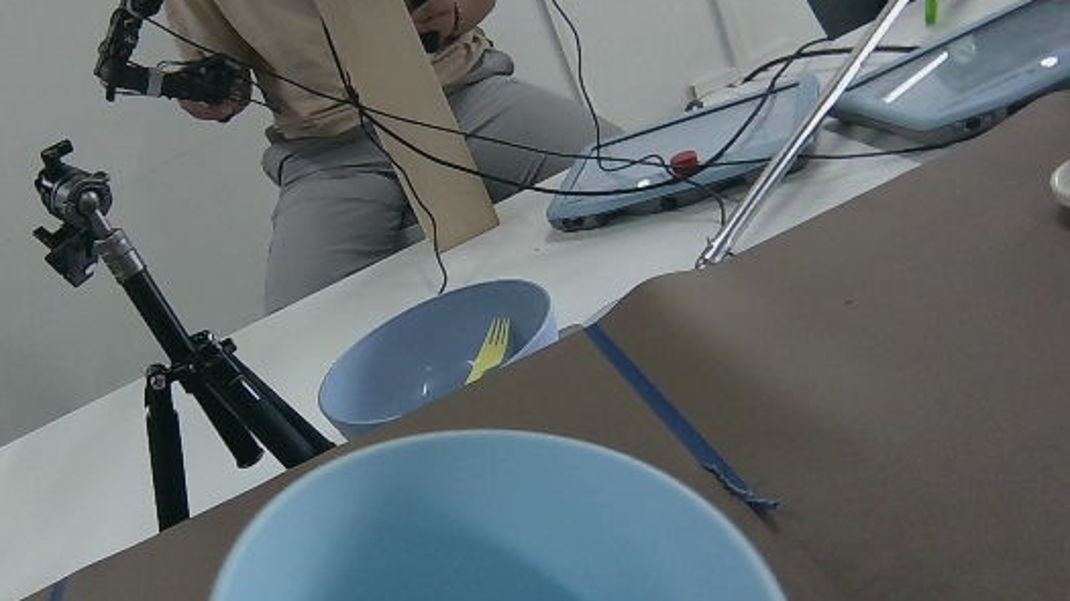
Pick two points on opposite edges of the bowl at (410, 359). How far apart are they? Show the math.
Real size ≈ 19.5 cm
Edge pixels: (319, 405), (546, 293)
Apparent size = √((546 − 319)² + (405 − 293)²) = 253 px
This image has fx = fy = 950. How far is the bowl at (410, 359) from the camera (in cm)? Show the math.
Distance = focal length × real size / apparent size = 950 × 19.5 / 253 = 73.2 cm
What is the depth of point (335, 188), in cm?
150.4
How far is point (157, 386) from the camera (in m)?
0.672
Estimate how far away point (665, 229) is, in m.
0.974
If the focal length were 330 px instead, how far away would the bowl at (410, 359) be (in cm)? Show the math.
Distance = focal length × real size / apparent size = 330 × 19.5 / 253 = 25.4 cm
